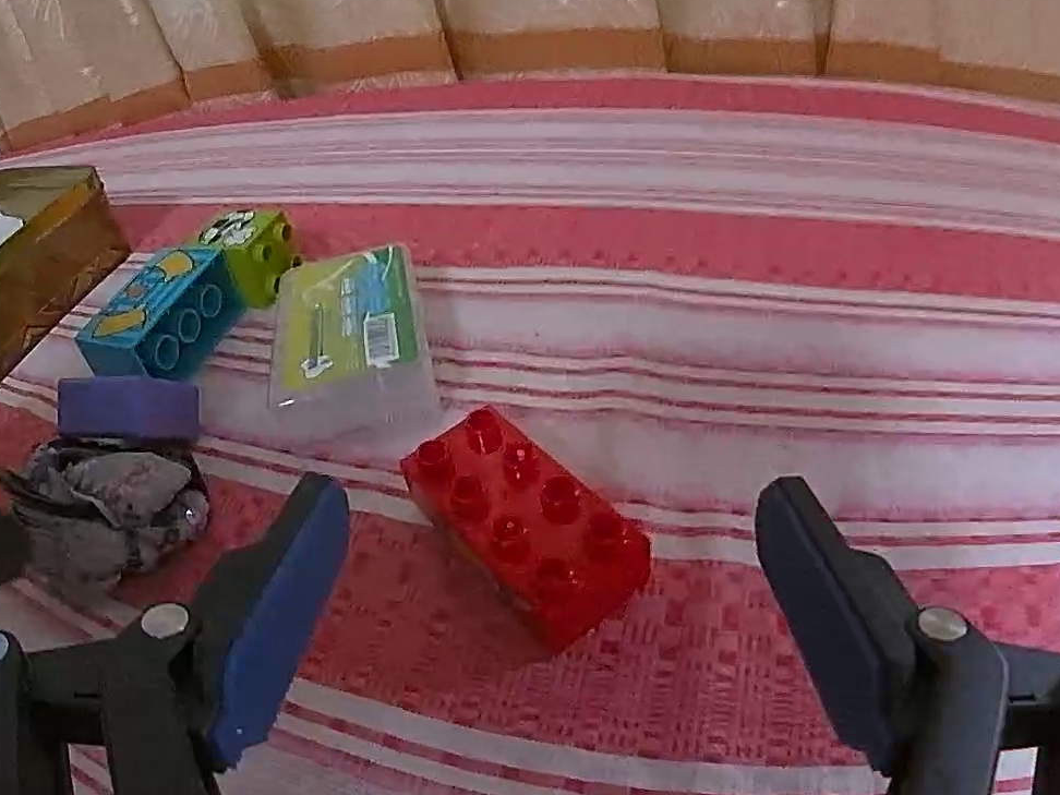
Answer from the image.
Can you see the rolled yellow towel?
no
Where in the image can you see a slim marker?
This photo doesn't show any slim marker.
